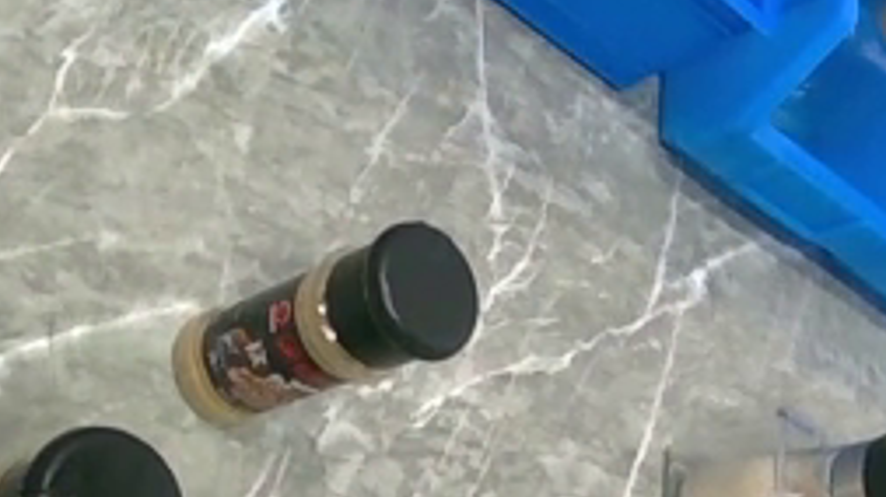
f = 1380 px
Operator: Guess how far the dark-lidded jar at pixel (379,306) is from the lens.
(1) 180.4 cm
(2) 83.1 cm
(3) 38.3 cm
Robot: 3
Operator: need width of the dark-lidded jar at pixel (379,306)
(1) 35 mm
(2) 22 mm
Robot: 1
